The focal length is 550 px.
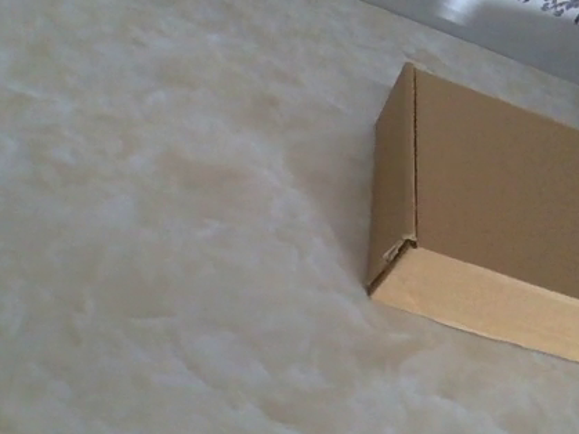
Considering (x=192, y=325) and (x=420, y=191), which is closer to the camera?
(x=192, y=325)

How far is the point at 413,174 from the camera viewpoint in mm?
301

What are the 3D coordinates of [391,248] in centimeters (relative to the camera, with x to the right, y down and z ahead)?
(5.2, 1.6, 28.1)

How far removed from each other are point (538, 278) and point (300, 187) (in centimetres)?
14.2

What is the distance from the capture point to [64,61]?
344 millimetres

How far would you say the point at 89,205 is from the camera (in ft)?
0.927

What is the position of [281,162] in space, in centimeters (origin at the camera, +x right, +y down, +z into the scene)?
(-0.6, -3.4, 35.0)

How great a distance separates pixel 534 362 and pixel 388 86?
0.234 m

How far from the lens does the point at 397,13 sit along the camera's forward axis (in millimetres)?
554

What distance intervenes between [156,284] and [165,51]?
18.8 cm

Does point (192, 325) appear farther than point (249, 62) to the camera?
No

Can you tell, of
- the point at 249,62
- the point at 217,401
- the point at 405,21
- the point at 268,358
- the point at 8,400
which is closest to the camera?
the point at 8,400

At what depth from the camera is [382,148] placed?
366 millimetres

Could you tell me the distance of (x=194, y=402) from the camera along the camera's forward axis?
9.22 inches

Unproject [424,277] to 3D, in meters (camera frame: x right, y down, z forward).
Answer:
(0.070, 0.031, 0.284)

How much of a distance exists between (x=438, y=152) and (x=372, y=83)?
13.4 cm

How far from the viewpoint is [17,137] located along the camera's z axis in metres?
0.295

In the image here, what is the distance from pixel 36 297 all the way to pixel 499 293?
229 millimetres

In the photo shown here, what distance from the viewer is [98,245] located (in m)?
0.269

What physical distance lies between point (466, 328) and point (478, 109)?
0.469 ft

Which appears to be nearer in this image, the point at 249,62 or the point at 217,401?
the point at 217,401

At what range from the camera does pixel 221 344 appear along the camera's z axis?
10.11 inches

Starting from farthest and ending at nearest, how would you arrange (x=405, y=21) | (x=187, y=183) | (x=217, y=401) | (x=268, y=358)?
(x=405, y=21), (x=187, y=183), (x=268, y=358), (x=217, y=401)
